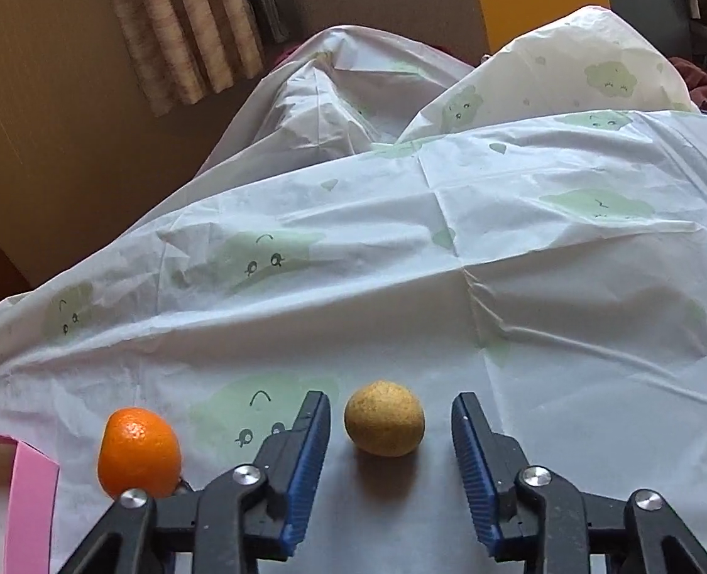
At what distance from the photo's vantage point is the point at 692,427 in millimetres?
91

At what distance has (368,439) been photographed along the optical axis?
116mm

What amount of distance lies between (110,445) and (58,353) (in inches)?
5.78

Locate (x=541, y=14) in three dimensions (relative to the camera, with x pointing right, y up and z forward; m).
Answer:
(0.409, 0.634, 0.644)

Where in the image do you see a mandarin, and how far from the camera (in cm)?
(139, 451), 11.6 cm

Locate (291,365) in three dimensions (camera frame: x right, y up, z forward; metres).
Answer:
(-0.026, -0.033, 0.159)

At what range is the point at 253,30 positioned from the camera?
715mm

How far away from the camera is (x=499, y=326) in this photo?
140 mm

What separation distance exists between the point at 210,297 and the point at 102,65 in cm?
107.9

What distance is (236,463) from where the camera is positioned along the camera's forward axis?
13.5 centimetres

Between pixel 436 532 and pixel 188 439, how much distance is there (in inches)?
4.23

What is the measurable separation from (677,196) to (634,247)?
0.256 feet

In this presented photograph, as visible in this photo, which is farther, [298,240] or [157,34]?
[157,34]

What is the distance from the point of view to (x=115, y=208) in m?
1.085

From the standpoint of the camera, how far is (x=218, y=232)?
0.724ft

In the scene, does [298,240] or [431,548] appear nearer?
[431,548]

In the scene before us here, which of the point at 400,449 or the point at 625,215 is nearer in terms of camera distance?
the point at 400,449

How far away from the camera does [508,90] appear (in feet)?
1.154

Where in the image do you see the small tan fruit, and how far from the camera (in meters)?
[384,417], 0.112 meters

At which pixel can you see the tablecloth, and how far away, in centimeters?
(581,315), 13.1 centimeters
